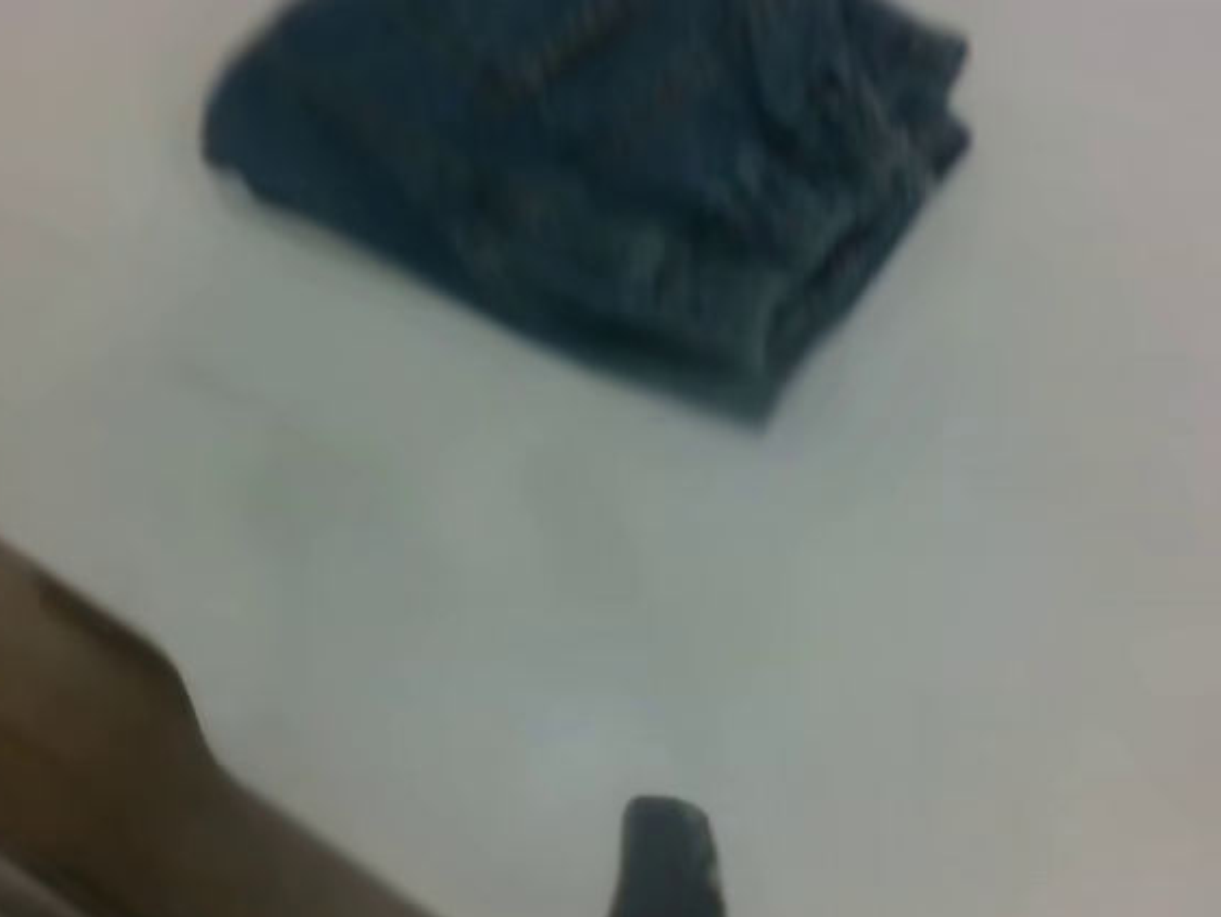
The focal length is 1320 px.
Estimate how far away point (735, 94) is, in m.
0.538
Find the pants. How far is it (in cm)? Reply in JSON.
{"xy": [613, 183], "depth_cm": 52.7}
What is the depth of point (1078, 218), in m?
0.558
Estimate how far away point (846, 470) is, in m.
0.525
